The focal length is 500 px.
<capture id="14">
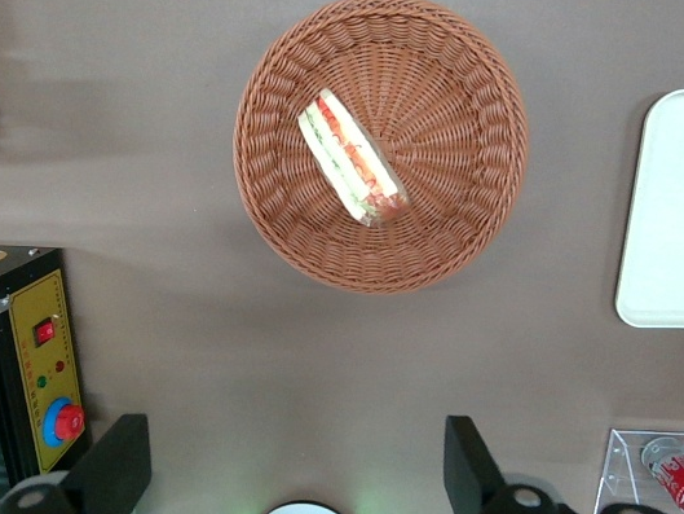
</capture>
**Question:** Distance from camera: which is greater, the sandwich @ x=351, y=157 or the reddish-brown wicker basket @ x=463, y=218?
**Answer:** The reddish-brown wicker basket sits farther back.

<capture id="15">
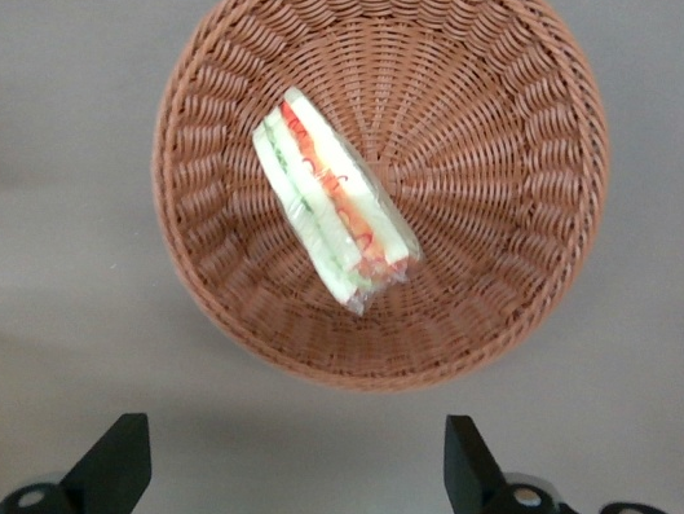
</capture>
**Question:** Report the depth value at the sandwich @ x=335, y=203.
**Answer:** Maybe 28.1 cm.

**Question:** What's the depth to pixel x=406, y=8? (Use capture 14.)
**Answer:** The depth is 45.9 cm.

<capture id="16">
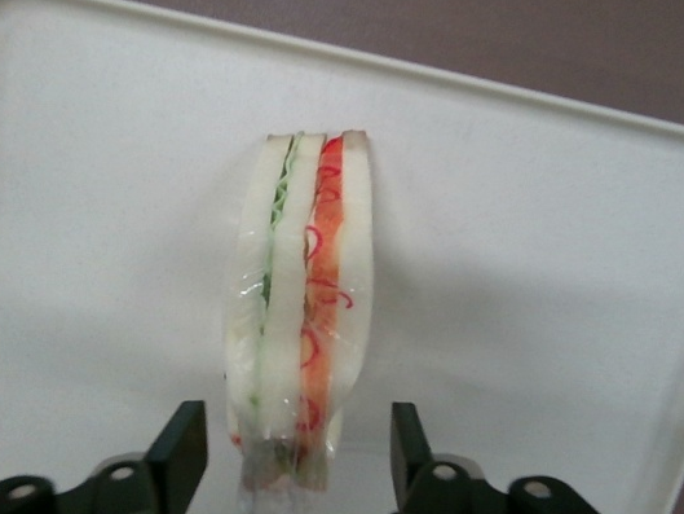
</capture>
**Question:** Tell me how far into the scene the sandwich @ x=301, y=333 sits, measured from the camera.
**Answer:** Approximately 16.1 cm.

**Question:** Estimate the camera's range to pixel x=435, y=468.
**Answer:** Looks like 11.4 cm.

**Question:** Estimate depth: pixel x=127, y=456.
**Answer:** Pixel x=127, y=456 sits about 12.5 cm away.

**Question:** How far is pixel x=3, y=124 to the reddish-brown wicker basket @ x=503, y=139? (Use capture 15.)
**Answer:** Around 37.2 cm, point to point.

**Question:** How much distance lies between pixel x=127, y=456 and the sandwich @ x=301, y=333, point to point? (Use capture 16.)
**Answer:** My estimate is 6.1 cm.

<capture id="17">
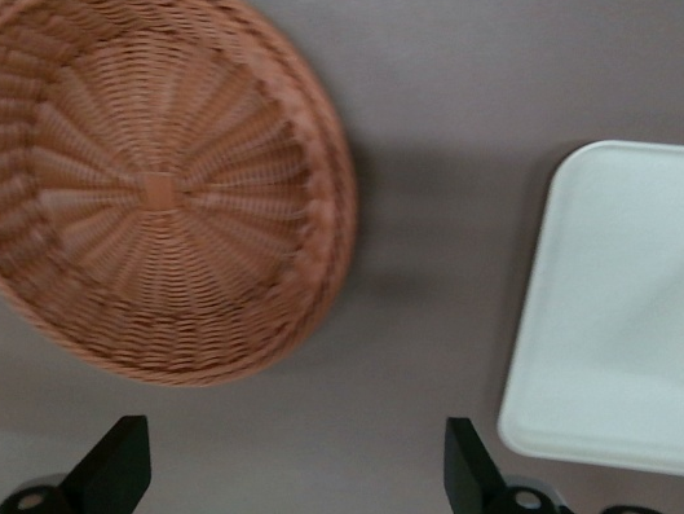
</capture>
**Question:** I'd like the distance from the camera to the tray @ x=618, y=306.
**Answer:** 38.4 cm from the camera.

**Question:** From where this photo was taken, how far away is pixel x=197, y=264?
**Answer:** It's roughly 39.8 cm from the lens.

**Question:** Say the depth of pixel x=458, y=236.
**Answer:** About 37.8 cm.

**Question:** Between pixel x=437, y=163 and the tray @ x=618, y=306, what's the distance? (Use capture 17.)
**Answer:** Straight line: 17.9 cm.

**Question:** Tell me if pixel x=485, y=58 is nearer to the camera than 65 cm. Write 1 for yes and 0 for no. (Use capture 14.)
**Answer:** 1

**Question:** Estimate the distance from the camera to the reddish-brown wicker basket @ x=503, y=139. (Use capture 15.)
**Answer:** 35.2 cm, roughly.

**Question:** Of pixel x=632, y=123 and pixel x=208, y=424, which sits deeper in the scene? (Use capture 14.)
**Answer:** I'd go with pixel x=208, y=424.

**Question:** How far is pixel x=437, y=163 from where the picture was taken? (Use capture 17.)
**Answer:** Approximately 36.1 cm.

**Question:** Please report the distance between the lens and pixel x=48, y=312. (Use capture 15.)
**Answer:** 42.0 cm or so.

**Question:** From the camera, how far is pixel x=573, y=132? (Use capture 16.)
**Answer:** It's 22.8 cm away.

